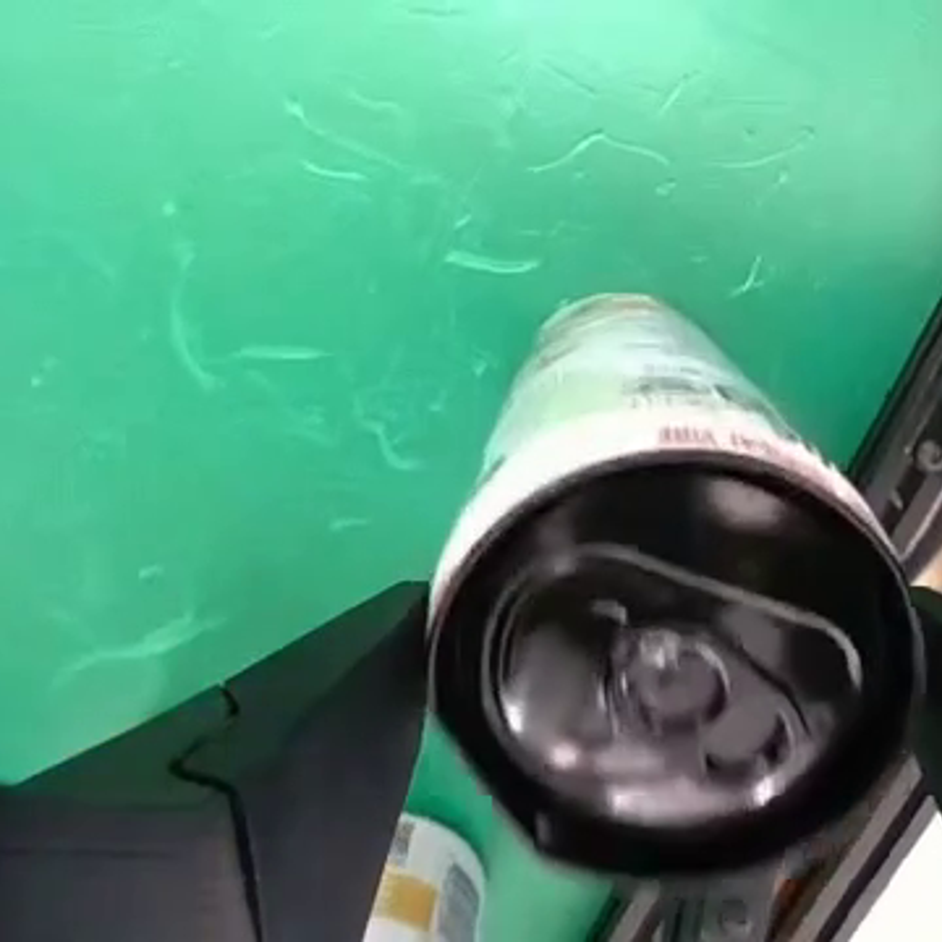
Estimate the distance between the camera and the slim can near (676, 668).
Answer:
In this image, the depth of the slim can near (676, 668) is roughly 8.7 centimeters.
